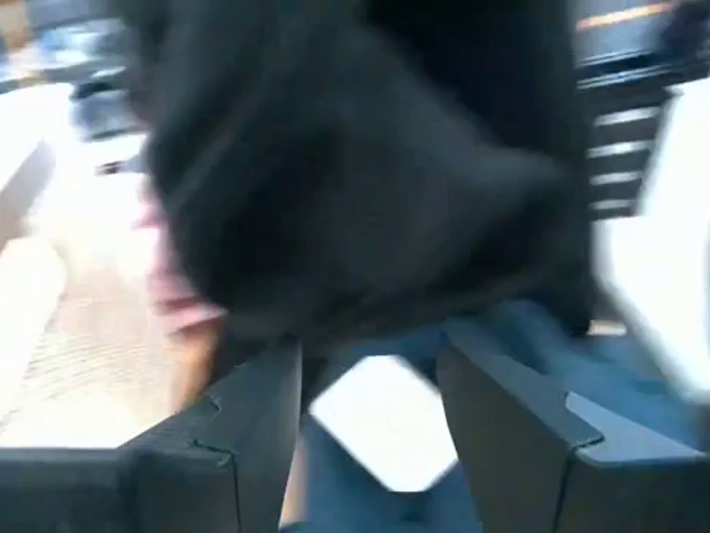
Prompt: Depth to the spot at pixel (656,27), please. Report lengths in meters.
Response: 0.560 m

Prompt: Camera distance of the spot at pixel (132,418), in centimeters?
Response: 27.6 cm

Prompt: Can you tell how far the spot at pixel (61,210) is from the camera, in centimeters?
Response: 22.6 cm

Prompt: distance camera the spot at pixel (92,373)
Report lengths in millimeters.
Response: 235 mm

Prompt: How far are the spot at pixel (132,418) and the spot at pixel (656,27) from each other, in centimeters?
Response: 66.1 cm

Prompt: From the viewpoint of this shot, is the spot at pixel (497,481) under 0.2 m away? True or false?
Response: true

